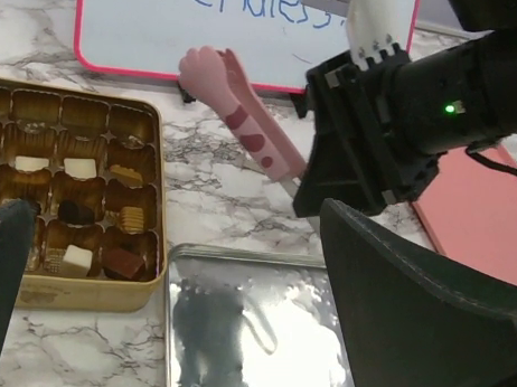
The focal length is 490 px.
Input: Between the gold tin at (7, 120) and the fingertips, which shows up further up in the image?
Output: The gold tin at (7, 120)
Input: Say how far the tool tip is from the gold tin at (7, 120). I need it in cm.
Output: Roughly 29.3 cm
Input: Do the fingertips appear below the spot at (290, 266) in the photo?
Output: No
